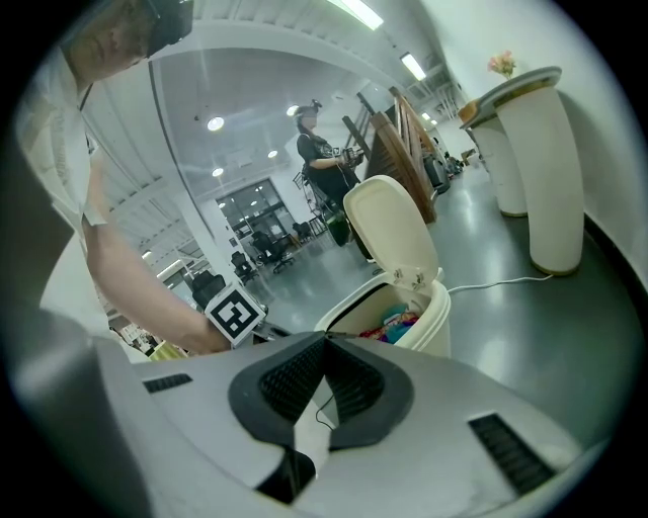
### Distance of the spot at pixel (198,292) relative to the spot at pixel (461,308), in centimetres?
About 262.6 cm apart.

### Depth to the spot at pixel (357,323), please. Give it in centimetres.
Roughly 41.3 cm.

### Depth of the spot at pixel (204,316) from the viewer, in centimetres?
Roughly 18.7 cm from the viewpoint.

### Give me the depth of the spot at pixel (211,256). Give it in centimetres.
Around 226.9 cm.

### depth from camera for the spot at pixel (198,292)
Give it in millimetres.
Looks like 1712 mm.

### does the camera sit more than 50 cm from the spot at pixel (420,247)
no

